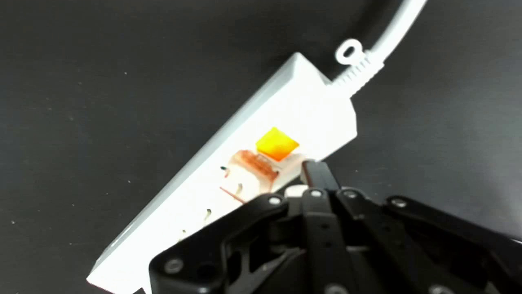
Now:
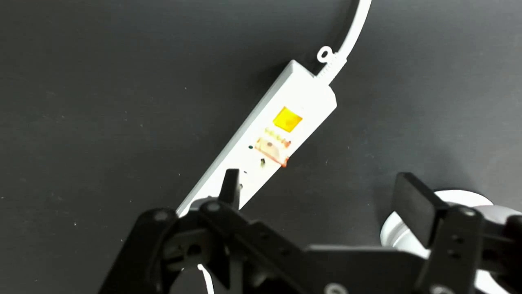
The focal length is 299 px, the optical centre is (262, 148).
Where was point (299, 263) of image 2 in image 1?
on the gripper
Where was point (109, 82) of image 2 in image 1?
[16, 56]
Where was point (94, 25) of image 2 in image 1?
out of view
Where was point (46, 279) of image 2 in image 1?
out of view
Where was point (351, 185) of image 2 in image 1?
hidden
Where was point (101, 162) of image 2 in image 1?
[29, 159]
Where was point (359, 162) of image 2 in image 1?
[370, 190]
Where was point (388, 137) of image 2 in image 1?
[416, 164]
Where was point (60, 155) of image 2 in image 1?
out of view
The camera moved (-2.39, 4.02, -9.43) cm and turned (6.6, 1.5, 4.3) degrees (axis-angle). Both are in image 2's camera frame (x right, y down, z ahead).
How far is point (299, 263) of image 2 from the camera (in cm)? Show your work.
Same point in image 1: it moves with the camera, so can't triangulate
Depth ≈ 7.9 cm
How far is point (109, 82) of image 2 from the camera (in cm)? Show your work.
Same point in image 1: (16, 56)
Lens distortion: small
Without the rotation = (16, 56) rotated by (-6.6, -1.5, -4.3) degrees = (4, 110)
Shift in x = 4 − 109 = -105 px
Pixels from centre = 4 − 262 = -258 px
Depth = (focal length × move right − pixels from centre × move ahead) ÷ shift = (299 × (-2.39) − (-258) × (-9.43)) ÷ (-105) = (-714.61 − 2432.94) ÷ (-105) = -3147.55 ÷ (-105) = 30.0 cm
